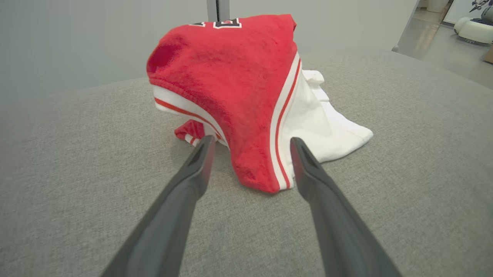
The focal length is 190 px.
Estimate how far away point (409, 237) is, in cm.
14.7
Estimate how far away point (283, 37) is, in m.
0.18
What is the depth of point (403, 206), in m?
0.16
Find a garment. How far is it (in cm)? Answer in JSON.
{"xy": [228, 79], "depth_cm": 14.5}
